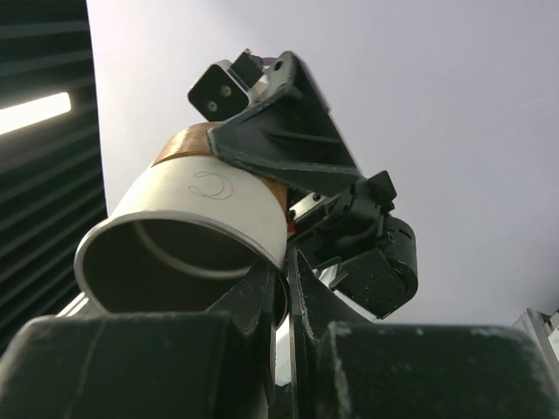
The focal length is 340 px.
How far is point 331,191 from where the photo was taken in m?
0.174

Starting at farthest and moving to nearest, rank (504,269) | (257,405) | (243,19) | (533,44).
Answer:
(504,269), (243,19), (533,44), (257,405)

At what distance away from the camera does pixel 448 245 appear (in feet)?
2.024

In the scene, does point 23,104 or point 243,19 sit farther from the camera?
point 23,104

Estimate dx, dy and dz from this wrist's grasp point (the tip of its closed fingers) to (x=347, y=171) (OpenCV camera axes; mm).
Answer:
(31, -39, 17)

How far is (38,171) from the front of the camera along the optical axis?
1912 millimetres

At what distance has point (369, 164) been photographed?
1.902ft

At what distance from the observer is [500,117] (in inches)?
19.08

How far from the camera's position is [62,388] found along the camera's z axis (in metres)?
0.030

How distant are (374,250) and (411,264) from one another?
3.7 cm

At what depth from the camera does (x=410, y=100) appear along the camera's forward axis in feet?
1.667

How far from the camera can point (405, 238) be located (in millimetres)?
305

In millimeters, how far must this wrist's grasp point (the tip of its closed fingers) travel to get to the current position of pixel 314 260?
158

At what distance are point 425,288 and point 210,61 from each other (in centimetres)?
58.0

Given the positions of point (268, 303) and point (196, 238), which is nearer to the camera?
point (268, 303)

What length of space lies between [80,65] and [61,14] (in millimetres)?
274

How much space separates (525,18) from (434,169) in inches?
8.76

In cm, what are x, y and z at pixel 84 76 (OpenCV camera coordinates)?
(-120.1, -82.3, 201.8)

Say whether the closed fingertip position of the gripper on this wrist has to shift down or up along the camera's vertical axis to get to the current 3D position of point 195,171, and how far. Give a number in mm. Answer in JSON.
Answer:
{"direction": "up", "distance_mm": 34}

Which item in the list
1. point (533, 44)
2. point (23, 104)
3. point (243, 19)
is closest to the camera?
point (533, 44)

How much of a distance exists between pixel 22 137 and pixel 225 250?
212.3 cm

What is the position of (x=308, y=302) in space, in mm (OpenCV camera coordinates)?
(6, 22, 87)

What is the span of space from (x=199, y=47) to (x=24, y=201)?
1878mm

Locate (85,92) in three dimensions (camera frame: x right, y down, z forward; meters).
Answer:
(-1.217, -0.743, 2.055)

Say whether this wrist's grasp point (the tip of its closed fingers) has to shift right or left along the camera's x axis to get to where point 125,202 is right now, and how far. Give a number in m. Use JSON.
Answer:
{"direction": "left", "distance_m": 0.055}

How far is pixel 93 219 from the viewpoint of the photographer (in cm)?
241.3
